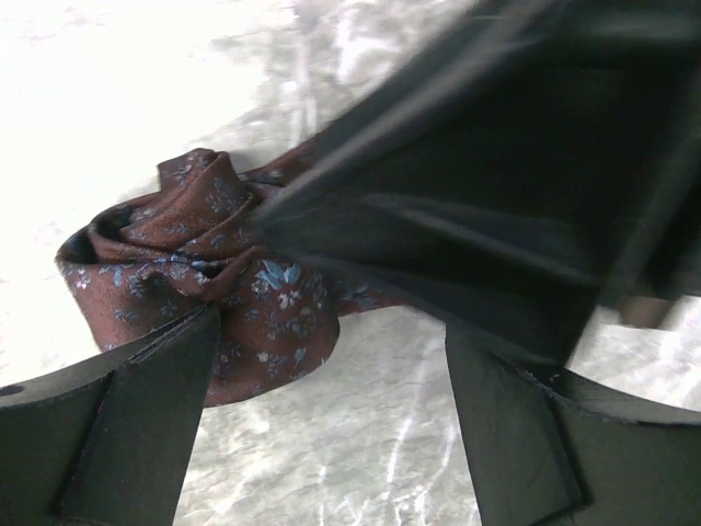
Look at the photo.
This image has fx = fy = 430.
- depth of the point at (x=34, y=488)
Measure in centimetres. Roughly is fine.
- Estimated at 6 centimetres.
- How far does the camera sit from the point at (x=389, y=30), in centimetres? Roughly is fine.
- Somewhere near 16 centimetres.
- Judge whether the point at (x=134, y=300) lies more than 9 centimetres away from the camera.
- yes
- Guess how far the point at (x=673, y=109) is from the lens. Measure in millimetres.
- That's 61 millimetres.
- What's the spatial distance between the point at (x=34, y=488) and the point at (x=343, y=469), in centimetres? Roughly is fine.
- Straight line: 18 centimetres.
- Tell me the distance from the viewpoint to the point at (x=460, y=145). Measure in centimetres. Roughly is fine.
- 8 centimetres from the camera.
